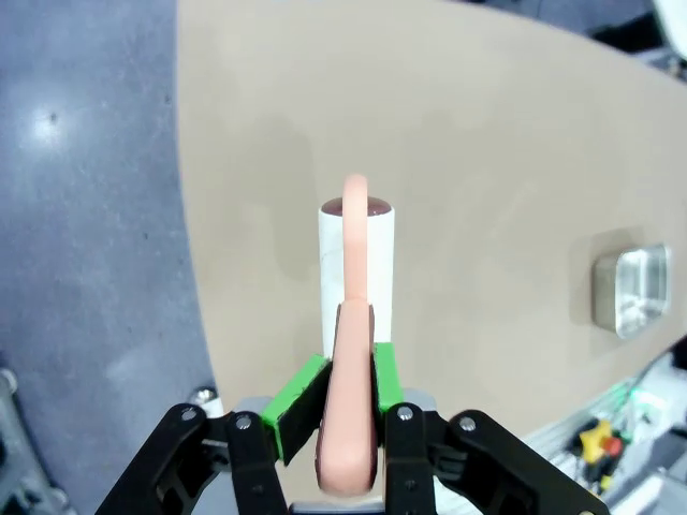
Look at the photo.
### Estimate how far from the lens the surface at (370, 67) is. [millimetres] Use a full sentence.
The camera sees the surface at (370, 67) at a depth of 381 millimetres.

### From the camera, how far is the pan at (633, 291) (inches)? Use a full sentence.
The depth of the pan at (633, 291) is 21 inches.

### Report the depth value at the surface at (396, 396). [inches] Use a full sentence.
The estimated depth of the surface at (396, 396) from the camera is 5 inches.

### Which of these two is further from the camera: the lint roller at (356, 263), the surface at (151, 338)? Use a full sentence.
Measured from the camera, the farther of the lint roller at (356, 263) and the surface at (151, 338) is the surface at (151, 338).

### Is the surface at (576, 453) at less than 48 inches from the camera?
Yep

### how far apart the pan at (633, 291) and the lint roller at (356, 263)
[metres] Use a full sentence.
Taking depth into account, the pan at (633, 291) and the lint roller at (356, 263) are 0.60 metres apart.

